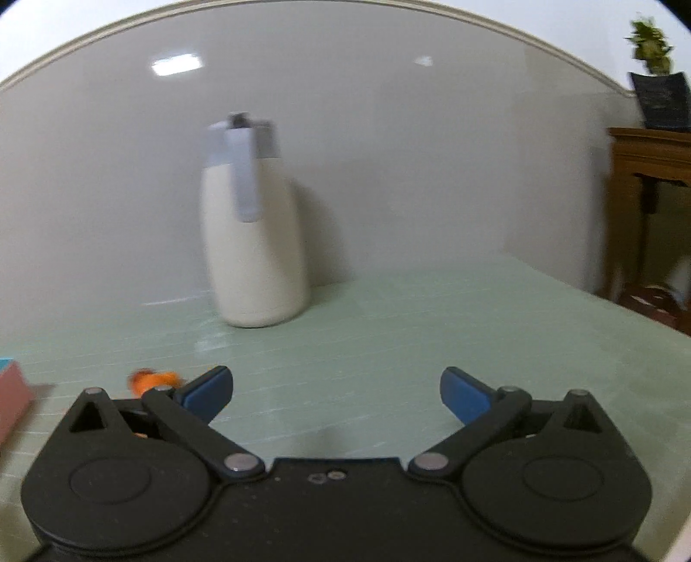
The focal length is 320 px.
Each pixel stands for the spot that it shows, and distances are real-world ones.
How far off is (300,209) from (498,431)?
0.478 meters

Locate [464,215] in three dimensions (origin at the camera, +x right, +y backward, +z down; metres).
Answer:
(0.248, -0.577, -0.150)

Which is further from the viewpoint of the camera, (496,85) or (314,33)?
(496,85)

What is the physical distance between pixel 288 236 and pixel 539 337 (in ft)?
1.063

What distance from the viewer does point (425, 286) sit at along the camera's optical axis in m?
0.489

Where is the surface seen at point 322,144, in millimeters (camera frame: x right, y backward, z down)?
(-23, -478, -238)

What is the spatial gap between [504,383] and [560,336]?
12.2 cm

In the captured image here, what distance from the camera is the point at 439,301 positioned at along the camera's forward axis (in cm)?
43.2

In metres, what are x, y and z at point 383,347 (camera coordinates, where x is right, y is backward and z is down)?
(0.050, -0.338, 0.058)

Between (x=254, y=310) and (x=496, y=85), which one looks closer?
(x=254, y=310)

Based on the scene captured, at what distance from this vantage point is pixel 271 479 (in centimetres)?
5.2

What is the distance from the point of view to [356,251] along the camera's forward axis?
545 mm

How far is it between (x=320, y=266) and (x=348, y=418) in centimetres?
33.3

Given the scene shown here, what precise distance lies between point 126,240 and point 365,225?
1.343ft

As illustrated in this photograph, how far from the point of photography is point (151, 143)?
411mm

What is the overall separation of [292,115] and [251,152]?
0.199 metres

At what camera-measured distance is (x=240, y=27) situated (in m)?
0.380

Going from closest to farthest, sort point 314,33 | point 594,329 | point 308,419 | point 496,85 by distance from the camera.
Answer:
point 308,419, point 594,329, point 314,33, point 496,85

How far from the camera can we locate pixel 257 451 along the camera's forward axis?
21.1 cm

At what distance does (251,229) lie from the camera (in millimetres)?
362

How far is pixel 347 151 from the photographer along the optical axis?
0.491 meters

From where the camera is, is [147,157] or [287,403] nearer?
[287,403]

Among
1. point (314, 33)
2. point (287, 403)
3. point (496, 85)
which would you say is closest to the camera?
point (287, 403)
